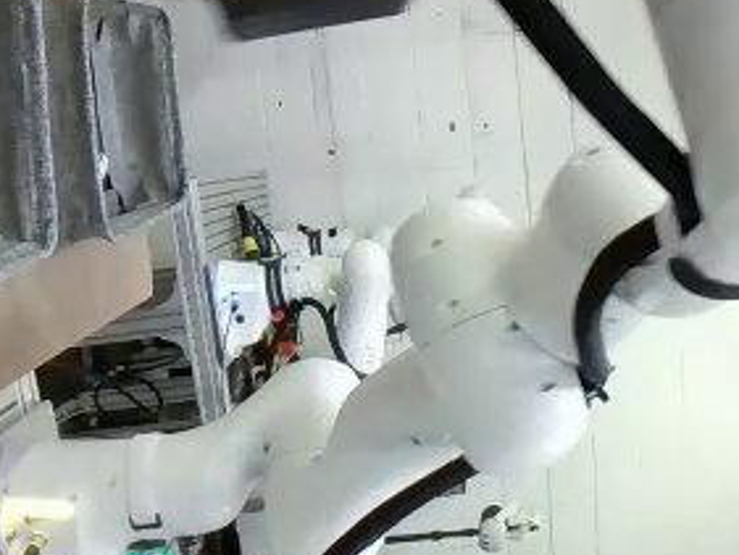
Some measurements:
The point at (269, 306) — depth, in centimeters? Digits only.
216
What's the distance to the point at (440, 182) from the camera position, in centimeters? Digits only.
363
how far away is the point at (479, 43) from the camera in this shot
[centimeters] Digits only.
357
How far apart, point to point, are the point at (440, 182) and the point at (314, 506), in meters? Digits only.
2.85
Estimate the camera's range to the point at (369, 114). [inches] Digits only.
143
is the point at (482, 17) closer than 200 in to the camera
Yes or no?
Yes
